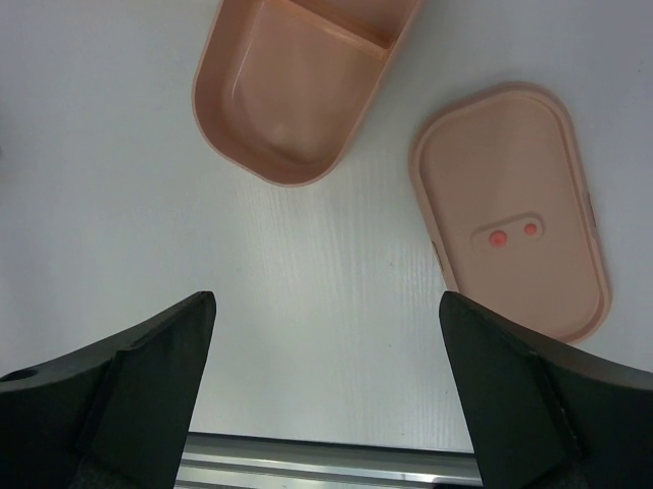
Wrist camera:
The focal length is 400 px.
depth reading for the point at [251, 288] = 32.6cm
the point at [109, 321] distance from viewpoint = 36.7cm
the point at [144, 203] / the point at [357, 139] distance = 17.9cm
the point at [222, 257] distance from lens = 32.2cm
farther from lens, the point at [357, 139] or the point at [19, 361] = the point at [19, 361]
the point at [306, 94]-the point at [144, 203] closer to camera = the point at [306, 94]
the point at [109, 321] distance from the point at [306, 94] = 27.3cm
